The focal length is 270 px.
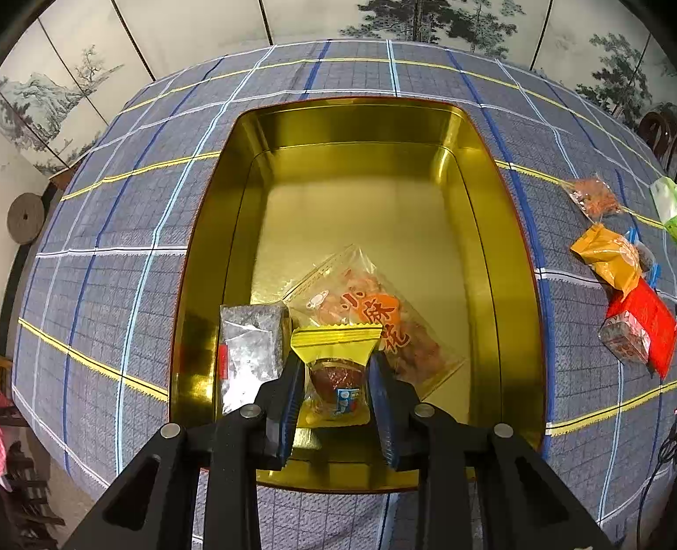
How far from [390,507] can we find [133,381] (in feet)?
0.652

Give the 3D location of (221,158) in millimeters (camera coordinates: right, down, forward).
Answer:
(-76, -78, 154)

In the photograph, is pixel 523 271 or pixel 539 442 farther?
pixel 523 271

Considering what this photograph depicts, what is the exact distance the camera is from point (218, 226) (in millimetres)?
155

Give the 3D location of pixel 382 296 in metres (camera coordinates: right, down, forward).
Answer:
(0.023, 0.011, 0.140)

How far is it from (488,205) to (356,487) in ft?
0.575

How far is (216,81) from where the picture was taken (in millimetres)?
315

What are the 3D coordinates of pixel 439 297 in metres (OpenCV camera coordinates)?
(0.062, 0.013, 0.158)

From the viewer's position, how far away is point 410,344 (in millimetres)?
139

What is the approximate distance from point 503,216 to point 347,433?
0.152 metres

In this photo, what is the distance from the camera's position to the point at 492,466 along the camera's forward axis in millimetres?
51

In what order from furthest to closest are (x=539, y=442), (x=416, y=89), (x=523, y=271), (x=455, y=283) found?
1. (x=416, y=89)
2. (x=455, y=283)
3. (x=523, y=271)
4. (x=539, y=442)

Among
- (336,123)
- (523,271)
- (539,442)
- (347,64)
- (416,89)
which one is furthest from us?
(347,64)

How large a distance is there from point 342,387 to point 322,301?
0.051m

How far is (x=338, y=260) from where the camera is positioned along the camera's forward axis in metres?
0.166

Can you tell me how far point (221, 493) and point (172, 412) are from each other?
0.249 feet

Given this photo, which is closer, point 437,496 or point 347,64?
point 437,496

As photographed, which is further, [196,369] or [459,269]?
[459,269]

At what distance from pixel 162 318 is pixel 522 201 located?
0.299 metres

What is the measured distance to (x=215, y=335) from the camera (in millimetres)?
143

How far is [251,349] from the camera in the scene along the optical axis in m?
0.126

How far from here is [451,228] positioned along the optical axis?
0.579 feet

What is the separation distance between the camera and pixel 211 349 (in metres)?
0.137
